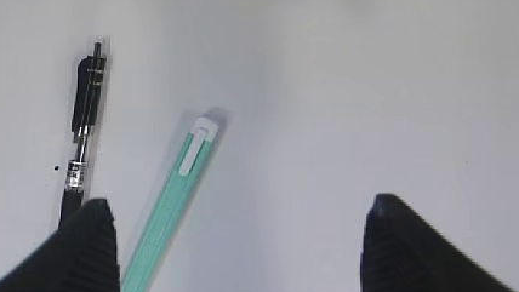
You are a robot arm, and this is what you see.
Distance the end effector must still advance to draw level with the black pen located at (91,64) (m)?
0.242
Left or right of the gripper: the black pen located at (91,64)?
left
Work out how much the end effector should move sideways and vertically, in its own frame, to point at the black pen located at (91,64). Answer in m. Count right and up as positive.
[-0.084, -0.064]
